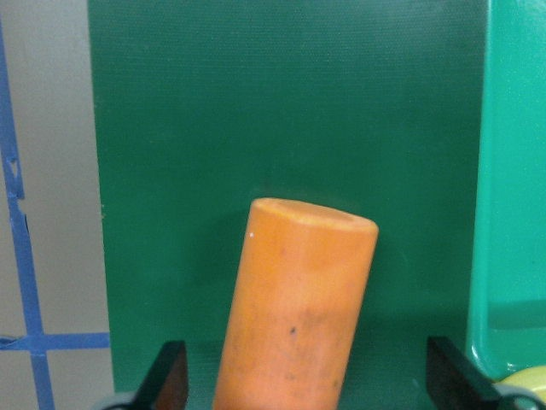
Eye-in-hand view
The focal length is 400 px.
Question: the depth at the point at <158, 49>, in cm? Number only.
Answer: 14.9

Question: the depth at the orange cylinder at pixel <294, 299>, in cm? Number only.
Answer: 13.4

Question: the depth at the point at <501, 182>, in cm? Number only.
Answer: 22.5

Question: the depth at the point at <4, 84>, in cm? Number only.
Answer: 21.9

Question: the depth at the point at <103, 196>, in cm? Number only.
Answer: 15.5

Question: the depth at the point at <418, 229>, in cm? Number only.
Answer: 15.9

